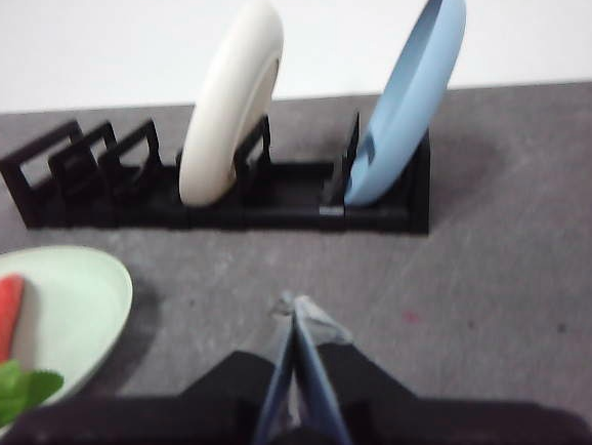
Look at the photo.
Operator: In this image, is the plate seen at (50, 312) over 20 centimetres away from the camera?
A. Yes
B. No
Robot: A.
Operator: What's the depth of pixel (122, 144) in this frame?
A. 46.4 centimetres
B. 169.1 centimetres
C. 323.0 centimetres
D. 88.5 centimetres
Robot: A.
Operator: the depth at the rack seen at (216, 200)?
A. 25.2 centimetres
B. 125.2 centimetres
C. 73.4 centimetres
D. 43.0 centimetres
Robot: D.
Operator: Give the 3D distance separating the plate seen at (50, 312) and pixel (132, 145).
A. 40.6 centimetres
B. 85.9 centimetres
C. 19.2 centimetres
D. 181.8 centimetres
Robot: C.
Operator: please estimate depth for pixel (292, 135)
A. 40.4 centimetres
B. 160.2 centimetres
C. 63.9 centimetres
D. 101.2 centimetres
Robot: C.
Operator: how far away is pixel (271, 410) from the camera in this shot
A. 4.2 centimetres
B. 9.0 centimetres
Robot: B.
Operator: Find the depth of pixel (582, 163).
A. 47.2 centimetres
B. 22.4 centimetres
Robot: A.
